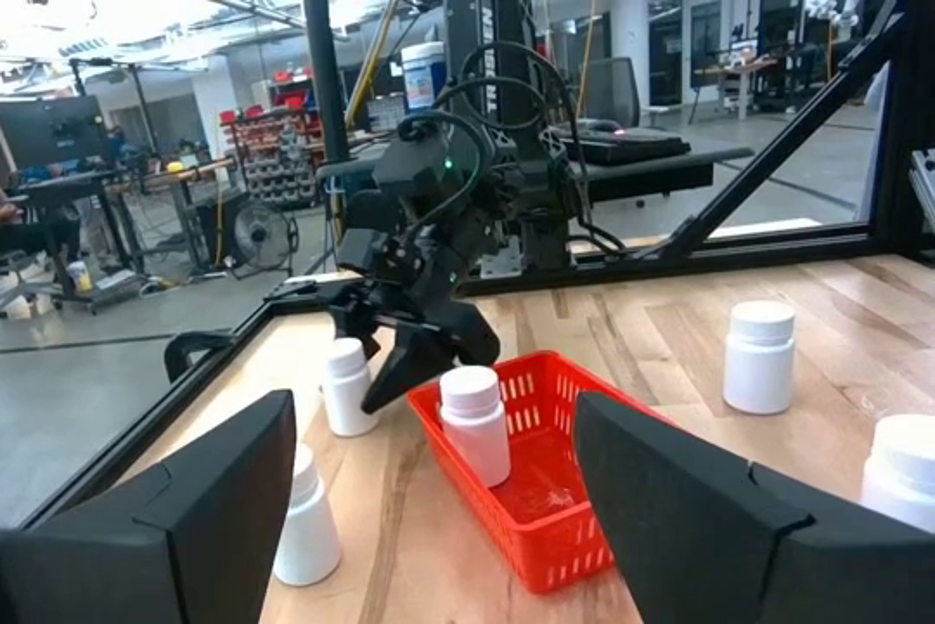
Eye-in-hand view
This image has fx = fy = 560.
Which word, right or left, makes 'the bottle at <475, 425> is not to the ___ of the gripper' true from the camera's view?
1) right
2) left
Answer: 2
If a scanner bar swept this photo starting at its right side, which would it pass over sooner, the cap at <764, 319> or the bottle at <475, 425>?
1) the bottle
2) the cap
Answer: 2
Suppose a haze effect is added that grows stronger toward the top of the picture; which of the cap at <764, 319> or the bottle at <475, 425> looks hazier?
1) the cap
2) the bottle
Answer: 1
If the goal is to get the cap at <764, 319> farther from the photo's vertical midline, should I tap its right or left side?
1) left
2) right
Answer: 1
